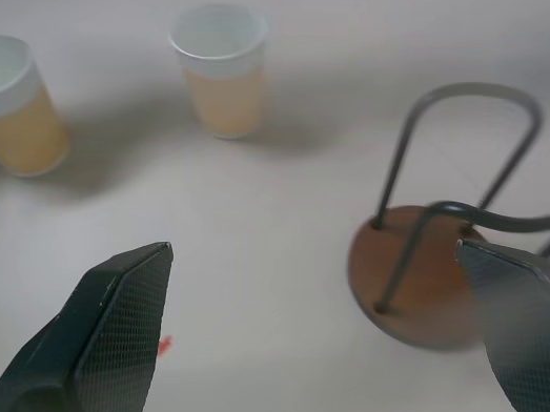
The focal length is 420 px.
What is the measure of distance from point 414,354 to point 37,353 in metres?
0.233

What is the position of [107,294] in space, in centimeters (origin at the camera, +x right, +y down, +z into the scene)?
(-2.8, 1.5, 6.9)

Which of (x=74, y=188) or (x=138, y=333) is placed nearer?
(x=138, y=333)

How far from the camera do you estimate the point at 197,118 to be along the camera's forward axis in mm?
372

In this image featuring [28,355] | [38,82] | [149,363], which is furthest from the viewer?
[38,82]

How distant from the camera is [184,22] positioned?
31.4 centimetres

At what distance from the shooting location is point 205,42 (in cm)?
31.8

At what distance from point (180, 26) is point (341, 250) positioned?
0.669ft

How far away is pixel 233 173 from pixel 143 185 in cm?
7.2

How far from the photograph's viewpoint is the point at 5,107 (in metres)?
0.285

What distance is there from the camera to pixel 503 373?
0.083m

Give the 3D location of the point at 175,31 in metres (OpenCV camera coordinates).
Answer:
(-0.074, -0.130, 0.308)

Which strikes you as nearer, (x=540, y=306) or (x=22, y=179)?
(x=540, y=306)

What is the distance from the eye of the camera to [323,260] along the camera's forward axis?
0.285 metres

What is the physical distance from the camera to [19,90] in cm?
28.4

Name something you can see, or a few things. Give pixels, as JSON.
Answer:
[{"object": "holder", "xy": [423, 285]}]

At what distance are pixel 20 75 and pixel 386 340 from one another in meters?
0.299

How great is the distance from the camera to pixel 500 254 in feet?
0.285
